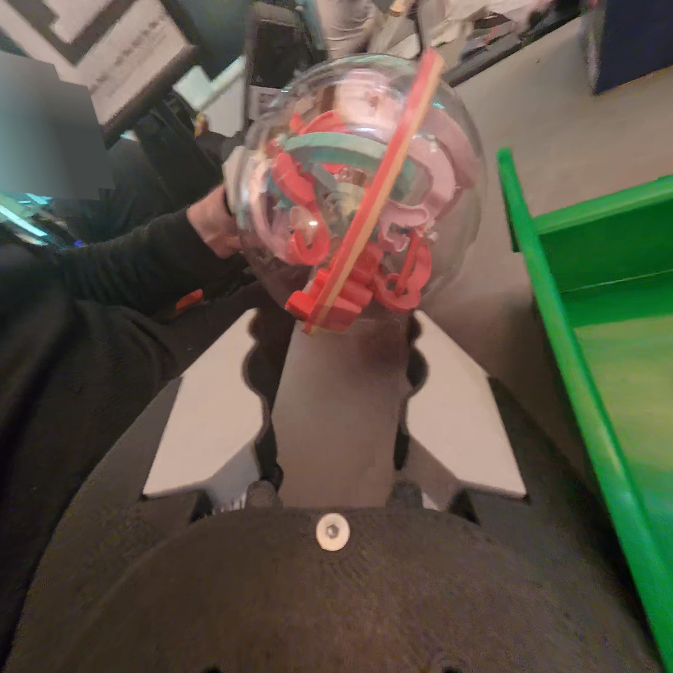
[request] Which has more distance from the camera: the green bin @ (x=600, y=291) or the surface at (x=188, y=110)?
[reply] The surface at (x=188, y=110), by depth.
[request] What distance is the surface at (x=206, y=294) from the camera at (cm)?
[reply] The camera is 52.1 centimeters from the surface at (x=206, y=294).
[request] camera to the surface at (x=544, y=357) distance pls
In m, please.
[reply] It's about 0.161 meters away.
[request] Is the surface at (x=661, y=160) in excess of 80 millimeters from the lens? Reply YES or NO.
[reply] YES
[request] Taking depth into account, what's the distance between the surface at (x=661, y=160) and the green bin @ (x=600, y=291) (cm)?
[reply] Around 12.0 centimeters.
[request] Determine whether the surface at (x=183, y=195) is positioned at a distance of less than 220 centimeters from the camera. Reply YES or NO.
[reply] YES
